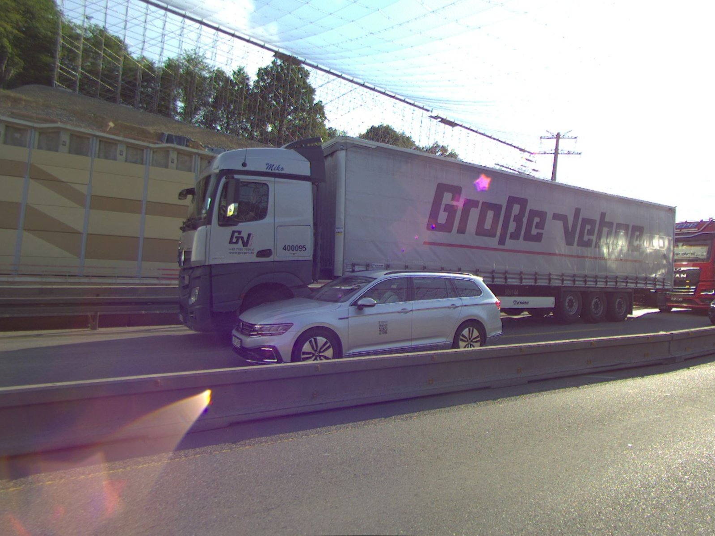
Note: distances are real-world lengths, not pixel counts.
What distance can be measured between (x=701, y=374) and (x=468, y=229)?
5.54 m

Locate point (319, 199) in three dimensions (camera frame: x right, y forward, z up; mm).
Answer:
(-827, 9714, 1435)

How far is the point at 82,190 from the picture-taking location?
1748 inches

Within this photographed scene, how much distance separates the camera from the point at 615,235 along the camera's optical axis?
14139mm

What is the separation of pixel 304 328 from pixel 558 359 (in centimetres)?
372

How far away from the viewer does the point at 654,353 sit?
7463 millimetres

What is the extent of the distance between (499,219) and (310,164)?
539 cm

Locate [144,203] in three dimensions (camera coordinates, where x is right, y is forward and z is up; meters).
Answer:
(-22.51, 47.14, 6.61)

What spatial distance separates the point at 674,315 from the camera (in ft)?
50.5

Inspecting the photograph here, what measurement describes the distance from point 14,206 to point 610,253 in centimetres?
4853

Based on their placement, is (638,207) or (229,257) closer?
(229,257)

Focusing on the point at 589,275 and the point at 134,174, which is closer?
the point at 589,275

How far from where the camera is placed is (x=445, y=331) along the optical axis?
7.18m

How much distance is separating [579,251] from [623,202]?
2906 millimetres

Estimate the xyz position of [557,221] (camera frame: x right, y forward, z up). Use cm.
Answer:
(576, 1256, 130)

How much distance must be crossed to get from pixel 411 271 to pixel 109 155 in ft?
161

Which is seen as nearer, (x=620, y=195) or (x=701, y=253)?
(x=620, y=195)

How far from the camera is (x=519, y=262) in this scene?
38.7 ft

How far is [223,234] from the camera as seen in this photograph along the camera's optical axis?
8.00 m

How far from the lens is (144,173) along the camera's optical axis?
47.6 m

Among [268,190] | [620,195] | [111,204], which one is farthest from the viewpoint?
[111,204]

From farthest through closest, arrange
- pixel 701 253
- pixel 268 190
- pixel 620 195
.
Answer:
pixel 701 253 → pixel 620 195 → pixel 268 190

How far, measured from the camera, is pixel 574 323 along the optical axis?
40.2ft
